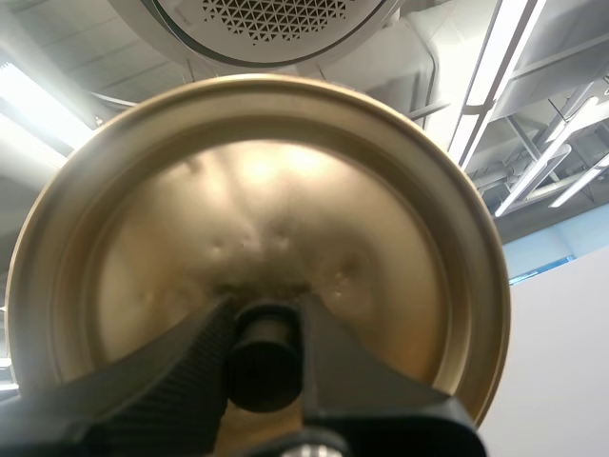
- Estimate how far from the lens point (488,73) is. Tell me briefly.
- 5.6 ft or so.
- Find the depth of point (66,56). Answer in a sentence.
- It's 5.9 ft away.
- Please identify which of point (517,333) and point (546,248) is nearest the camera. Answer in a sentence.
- Point (517,333) is closest.
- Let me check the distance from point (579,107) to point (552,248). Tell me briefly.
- Around 6.9 ft.
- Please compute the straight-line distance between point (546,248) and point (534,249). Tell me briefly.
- Around 0.5 ft.
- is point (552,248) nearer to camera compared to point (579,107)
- no
